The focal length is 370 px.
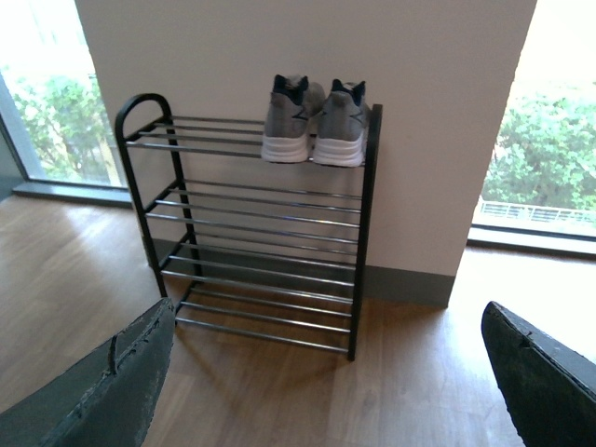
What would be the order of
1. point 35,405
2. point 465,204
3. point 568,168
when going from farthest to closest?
point 568,168 > point 465,204 > point 35,405

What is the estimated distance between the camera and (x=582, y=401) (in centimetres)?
6.9

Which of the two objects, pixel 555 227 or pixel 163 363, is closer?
pixel 163 363

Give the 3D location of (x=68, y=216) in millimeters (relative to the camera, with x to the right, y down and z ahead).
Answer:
(-1005, -50, 1610)

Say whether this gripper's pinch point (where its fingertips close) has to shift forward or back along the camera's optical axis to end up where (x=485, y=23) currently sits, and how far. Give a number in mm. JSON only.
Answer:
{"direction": "forward", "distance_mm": 482}

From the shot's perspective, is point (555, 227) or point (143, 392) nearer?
point (143, 392)

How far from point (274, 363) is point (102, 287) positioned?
2.360ft

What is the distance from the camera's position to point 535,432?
3.17 inches

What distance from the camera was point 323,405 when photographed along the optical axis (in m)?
0.790

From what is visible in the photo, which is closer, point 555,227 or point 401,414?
point 401,414

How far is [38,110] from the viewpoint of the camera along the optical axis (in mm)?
1376

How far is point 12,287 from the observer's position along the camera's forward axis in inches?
48.93

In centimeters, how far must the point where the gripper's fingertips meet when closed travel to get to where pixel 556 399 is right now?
5.3

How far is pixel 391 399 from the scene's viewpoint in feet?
2.611

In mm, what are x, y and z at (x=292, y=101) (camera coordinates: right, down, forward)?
(-8, -195, 573)

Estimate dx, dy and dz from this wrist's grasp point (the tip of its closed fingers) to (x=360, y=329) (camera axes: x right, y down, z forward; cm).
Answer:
(15.1, 23.5, 84.0)

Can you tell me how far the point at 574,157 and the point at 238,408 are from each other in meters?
1.168

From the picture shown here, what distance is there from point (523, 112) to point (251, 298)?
93.3cm

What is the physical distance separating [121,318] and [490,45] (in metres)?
1.154

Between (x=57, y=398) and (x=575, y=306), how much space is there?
1.252m

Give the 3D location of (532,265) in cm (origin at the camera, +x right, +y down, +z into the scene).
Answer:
(73.1, 11.9, 114.9)

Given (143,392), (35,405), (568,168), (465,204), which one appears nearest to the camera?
(35,405)

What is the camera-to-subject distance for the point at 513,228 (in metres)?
1.264

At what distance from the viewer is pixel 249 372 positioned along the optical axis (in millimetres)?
862

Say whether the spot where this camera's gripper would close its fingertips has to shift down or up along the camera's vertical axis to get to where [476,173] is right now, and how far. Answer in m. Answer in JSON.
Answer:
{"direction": "up", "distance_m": 0.127}

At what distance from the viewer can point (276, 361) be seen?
879 millimetres

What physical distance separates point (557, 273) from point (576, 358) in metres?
1.286
